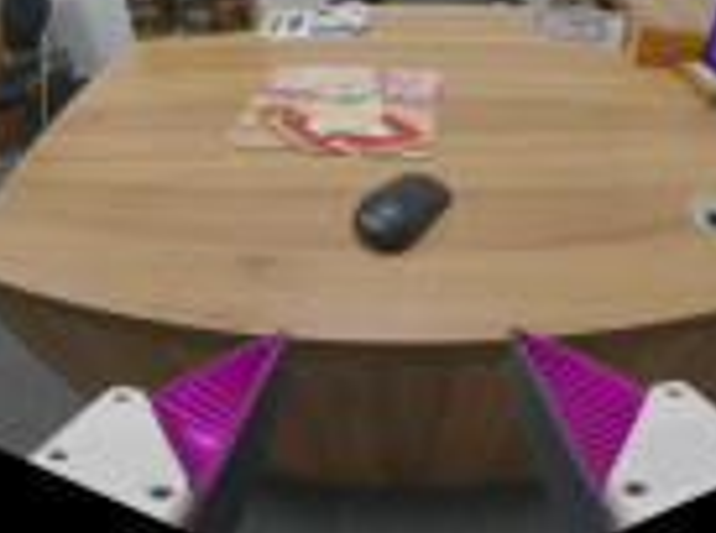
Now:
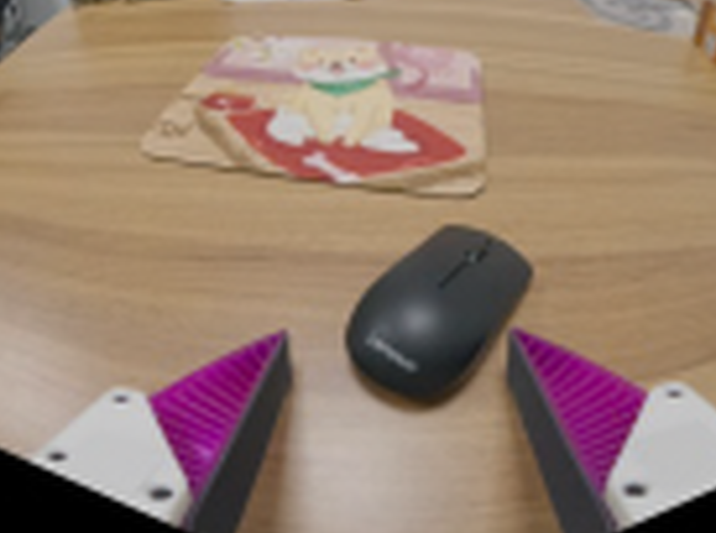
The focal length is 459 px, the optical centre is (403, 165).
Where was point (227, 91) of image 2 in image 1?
[277, 104]
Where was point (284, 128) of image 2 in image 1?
[316, 125]
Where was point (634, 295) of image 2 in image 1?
[516, 209]
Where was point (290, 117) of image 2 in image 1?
[319, 119]
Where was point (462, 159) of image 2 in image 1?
[421, 138]
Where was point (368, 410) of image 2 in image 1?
[363, 257]
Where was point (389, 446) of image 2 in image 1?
[373, 272]
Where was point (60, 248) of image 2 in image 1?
[182, 197]
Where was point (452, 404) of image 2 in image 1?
[405, 255]
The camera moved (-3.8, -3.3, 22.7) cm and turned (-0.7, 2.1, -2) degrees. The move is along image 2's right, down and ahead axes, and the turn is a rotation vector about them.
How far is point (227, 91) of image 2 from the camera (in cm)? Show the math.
Same point in image 1: (277, 104)
Lens distortion: too large to triangulate
Depth: about 37.3 cm
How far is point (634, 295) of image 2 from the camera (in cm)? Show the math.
Same point in image 1: (516, 209)
Lens distortion: too large to triangulate
Depth: about 23.7 cm
